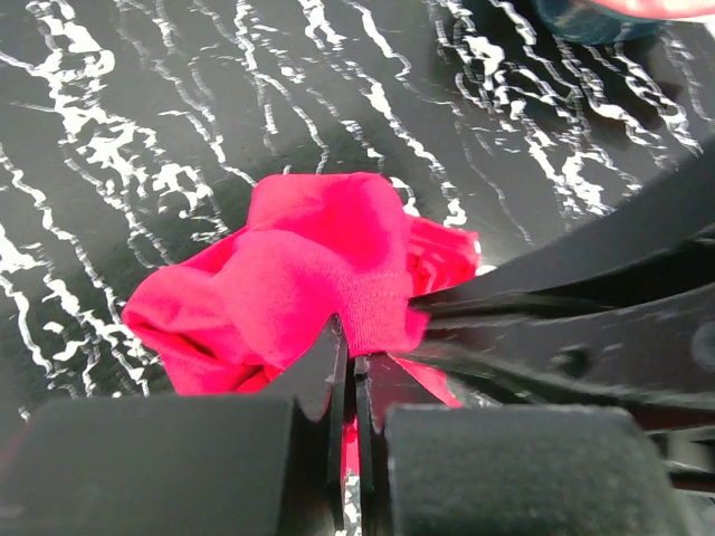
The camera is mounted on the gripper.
The z-distance from the camera to point (318, 350) is 10.9 cm.
Of point (437, 197) and point (89, 247), the camera is farther from point (437, 197).
From the lens, point (429, 77) is about 40.5 cm away.
